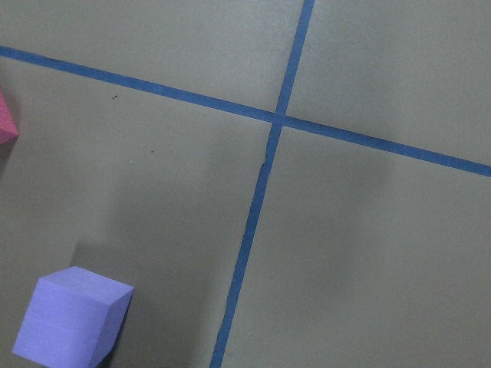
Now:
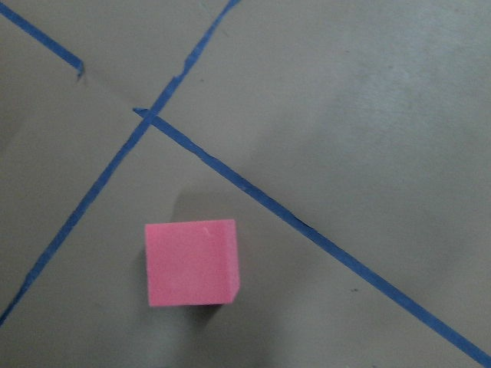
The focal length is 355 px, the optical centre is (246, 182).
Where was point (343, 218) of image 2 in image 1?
[86, 42]
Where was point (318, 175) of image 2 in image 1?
[54, 16]
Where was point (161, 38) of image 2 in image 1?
out of view
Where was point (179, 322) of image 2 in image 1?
out of view
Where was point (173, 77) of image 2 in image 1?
out of view
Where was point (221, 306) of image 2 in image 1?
[9, 157]
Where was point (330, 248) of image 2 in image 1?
[84, 72]
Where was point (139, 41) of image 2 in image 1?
out of view
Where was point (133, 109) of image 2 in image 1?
out of view
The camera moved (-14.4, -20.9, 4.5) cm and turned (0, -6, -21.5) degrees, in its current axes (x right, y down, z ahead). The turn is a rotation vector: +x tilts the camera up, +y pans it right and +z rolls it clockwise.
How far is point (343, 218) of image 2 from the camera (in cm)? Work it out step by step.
In image 1: (86, 42)
Lens distortion: small
With the camera's turn undone = (86, 42) rotated by (0, 6, 21.5) degrees = (187, 6)
Disparity in y = 6 - 218 = -212 px
Pixels from centre = 6 - 182 = -176 px
Depth = (focal length * move down - pixels from centre * move ahead) / disparity = (355 * (-20.9) - (-176) * 4.5) / (-212) = (-7419.5 - (-792)) / (-212) = -6627.5 / (-212) = 31.3 cm
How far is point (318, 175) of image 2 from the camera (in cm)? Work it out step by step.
In image 1: (54, 16)
Lens distortion: small
With the camera's turn undone = (54, 16) rotated by (0, 6, 21.5) degrees = (169, -27)
Disparity in y = -27 - 175 = -202 px
Pixels from centre = -27 - 182 = -209 px
Depth = (focal length * move down - pixels from centre * move ahead) / disparity = (355 * (-20.9) - (-209) * 4.5) / (-202) = (-7419.5 - (-940.5)) / (-202) = -6479 / (-202) = 32.1 cm
